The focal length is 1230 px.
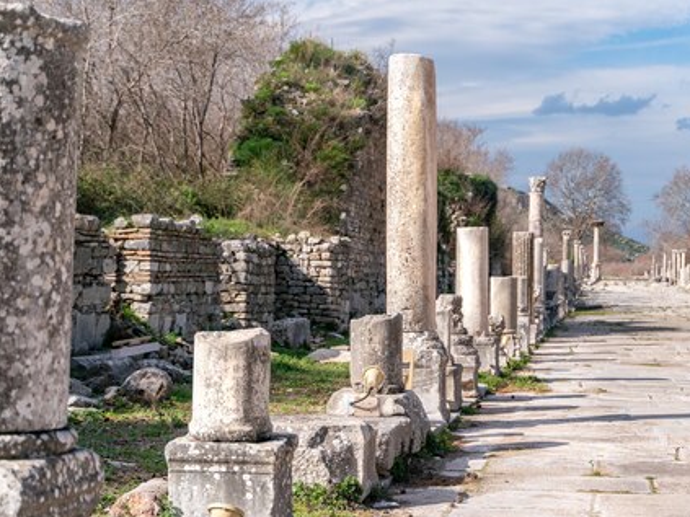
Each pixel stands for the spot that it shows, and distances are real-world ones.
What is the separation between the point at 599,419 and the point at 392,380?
3.36m

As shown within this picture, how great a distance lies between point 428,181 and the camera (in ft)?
39.8

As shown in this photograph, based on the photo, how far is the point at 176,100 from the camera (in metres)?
29.2

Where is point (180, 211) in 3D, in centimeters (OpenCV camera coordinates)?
(-314, -90, 2364)

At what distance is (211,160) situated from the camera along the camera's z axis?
29481 millimetres

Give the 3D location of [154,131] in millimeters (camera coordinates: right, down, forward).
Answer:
(-4376, -2919, 28484)

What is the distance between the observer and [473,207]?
38.7m

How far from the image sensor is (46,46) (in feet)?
10.6

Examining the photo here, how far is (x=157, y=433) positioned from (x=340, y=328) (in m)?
13.4

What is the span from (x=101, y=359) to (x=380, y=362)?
17.6 feet

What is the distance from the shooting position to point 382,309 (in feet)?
95.4

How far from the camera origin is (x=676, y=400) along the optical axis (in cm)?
1414

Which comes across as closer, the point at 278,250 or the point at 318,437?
the point at 318,437

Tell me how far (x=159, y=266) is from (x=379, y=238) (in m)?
14.5

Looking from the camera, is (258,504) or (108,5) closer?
(258,504)

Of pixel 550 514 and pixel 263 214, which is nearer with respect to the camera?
pixel 550 514

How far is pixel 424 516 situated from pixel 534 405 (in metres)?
6.33

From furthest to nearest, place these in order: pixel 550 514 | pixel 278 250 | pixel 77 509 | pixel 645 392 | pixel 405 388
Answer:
1. pixel 278 250
2. pixel 645 392
3. pixel 405 388
4. pixel 550 514
5. pixel 77 509

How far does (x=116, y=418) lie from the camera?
37.7 feet

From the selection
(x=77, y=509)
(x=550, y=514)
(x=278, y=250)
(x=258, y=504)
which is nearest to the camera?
(x=77, y=509)

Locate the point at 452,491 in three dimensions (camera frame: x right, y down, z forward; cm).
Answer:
(73, 159, 832)

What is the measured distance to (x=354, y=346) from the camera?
9930 mm

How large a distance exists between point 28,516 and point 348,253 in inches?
869
